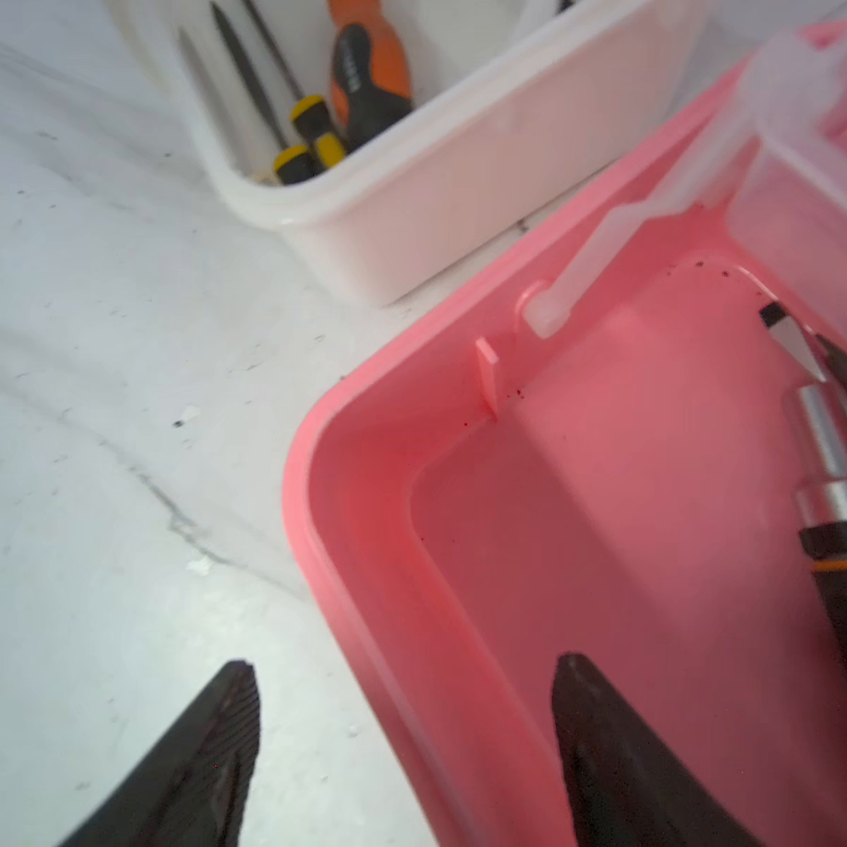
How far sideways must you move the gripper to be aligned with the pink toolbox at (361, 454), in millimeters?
It comes to 12 millimeters left.
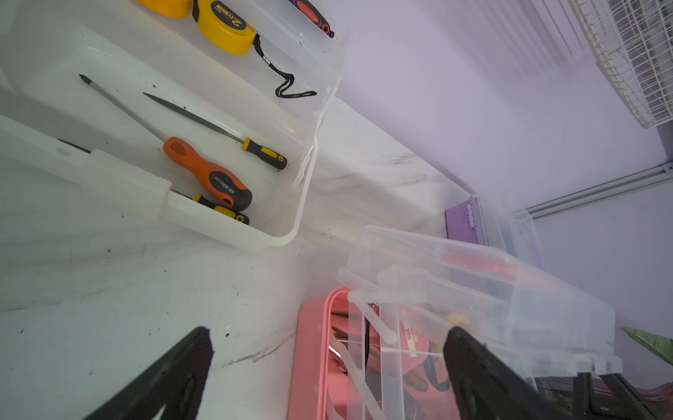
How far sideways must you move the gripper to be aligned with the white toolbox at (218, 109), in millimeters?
It comes to 154 millimeters left.
